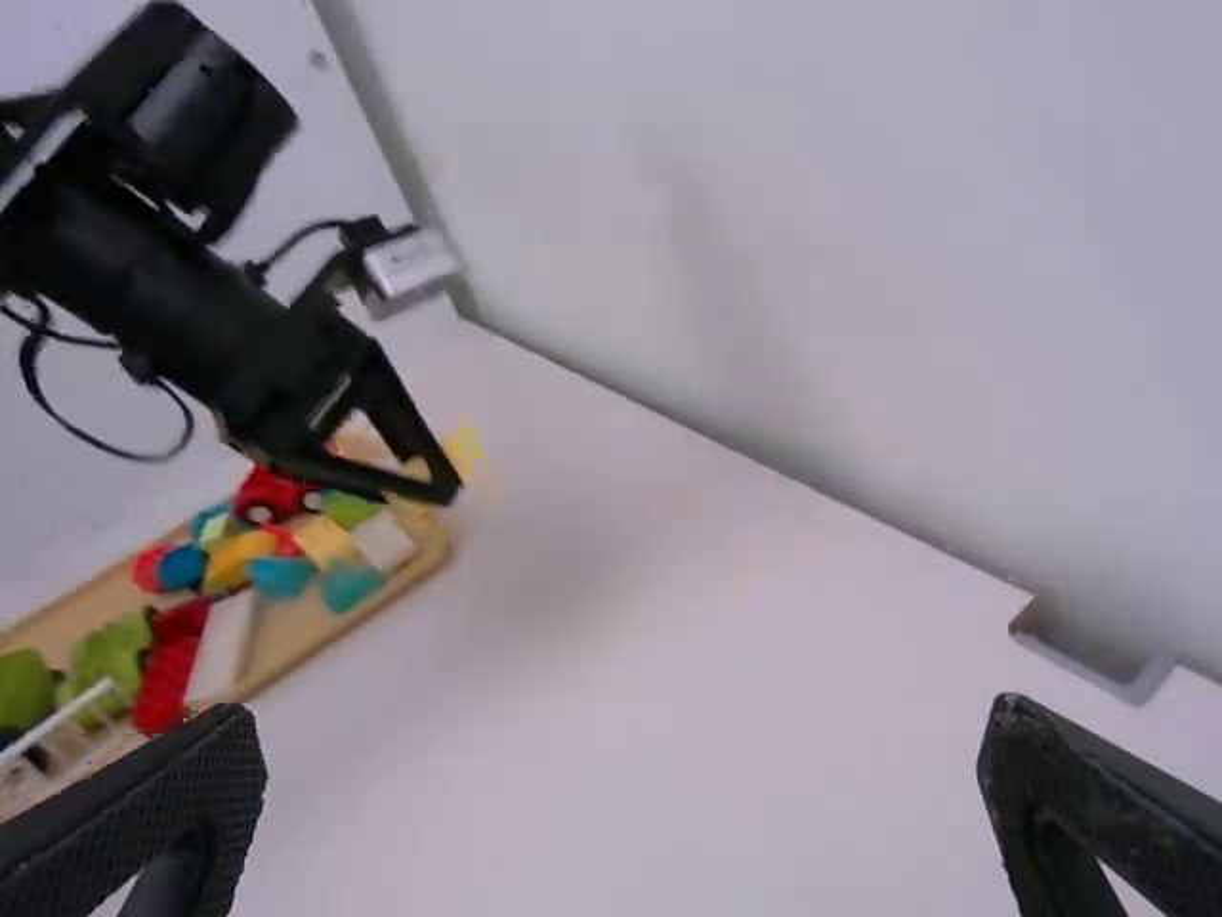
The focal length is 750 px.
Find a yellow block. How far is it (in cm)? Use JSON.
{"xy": [235, 553], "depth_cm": 58.9}
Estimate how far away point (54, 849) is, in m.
0.062
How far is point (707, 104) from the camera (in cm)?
42.1
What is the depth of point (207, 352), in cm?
30.4
